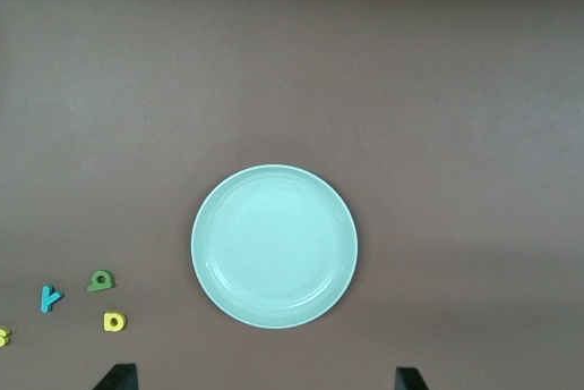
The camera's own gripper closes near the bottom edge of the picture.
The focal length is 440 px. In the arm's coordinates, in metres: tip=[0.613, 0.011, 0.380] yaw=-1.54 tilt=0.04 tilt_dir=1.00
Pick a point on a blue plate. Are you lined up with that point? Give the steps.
Blue plate: at (275, 232)
Spot straight below the gripper: (296, 236)
Offset right in the image ~ -0.026 m
Offset up in the image ~ 0.005 m
Image right, in the arm's axes = (cos(yaw), sin(yaw)) = (cos(-1.54), sin(-1.54)) = (0.031, -1.000)
Image up, in the arm's axes = (-sin(yaw), cos(yaw)) = (1.000, 0.031)
Move = offset right * image right + offset up * image up = -0.026 * (0.031, -1.000) + 0.005 * (1.000, 0.031) = (0.004, 0.026) m
New position = tip + move = (0.613, 0.011) + (0.004, 0.026) = (0.617, 0.037) m
Distance to move = sqrt(0.004**2 + 0.026**2) = 0.026 m
Lined up (within 0.02 m)? 0.026 >= 0.02, so no
